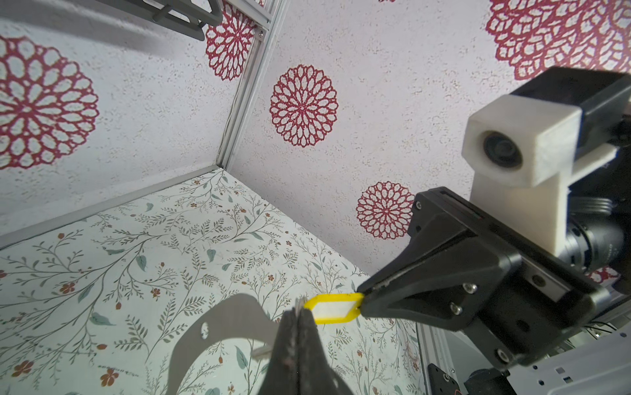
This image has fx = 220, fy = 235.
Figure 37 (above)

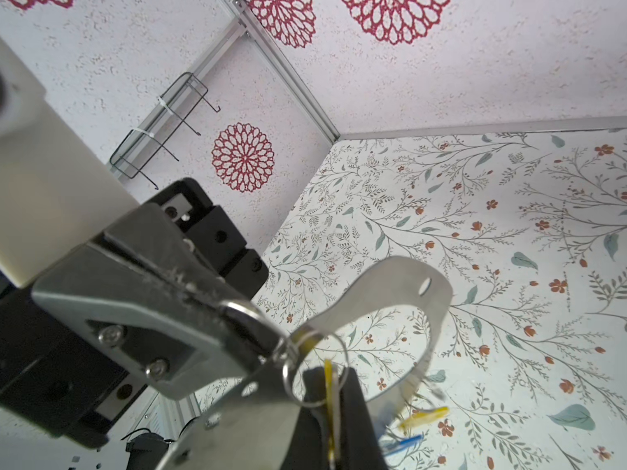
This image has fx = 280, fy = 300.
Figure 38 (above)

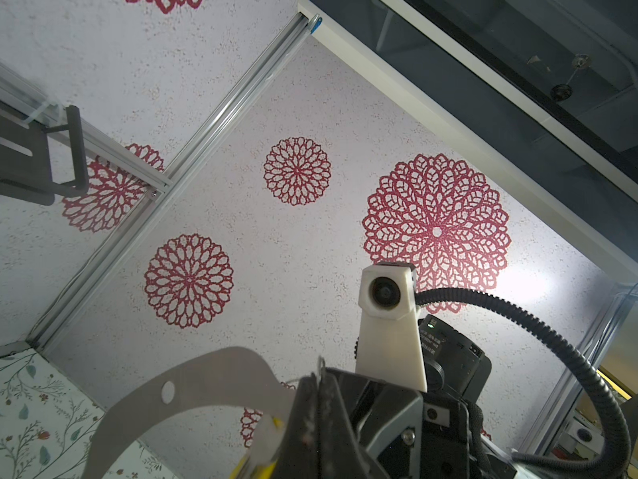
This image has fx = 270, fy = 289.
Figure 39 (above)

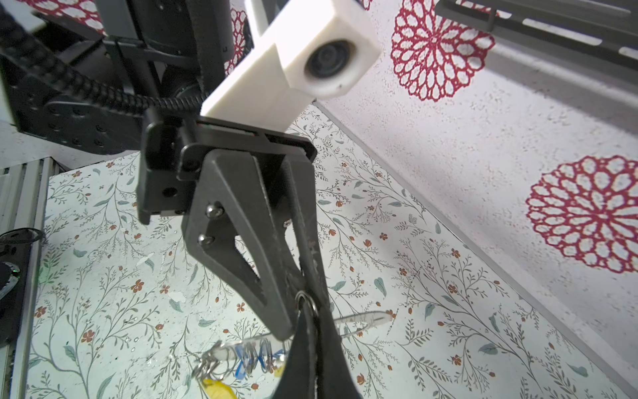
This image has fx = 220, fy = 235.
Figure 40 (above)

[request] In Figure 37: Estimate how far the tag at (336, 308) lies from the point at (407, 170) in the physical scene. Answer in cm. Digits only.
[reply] 56.4
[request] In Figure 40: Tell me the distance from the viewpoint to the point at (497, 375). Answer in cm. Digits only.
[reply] 33.4
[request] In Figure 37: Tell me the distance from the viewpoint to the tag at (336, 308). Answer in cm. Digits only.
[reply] 12.9
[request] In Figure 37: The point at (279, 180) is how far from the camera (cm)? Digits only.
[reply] 74.7
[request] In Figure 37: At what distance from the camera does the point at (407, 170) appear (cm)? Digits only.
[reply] 60.2
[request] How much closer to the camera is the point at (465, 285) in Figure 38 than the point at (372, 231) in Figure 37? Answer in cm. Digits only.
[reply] 31.6
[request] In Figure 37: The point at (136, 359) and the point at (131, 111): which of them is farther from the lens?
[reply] point at (131, 111)
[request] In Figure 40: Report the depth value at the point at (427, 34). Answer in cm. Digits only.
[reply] 43.8
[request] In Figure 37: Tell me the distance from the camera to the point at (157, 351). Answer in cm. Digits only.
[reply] 30.2
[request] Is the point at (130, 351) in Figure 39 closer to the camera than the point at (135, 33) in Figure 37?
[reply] no
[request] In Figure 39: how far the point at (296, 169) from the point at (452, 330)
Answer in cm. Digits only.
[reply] 53.7
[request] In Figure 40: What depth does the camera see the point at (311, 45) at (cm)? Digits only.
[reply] 8.5
